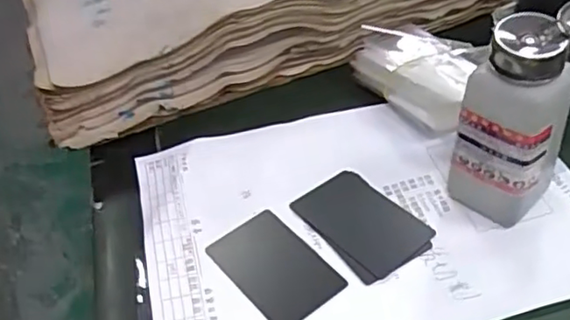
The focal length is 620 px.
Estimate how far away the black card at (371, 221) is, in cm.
41.6
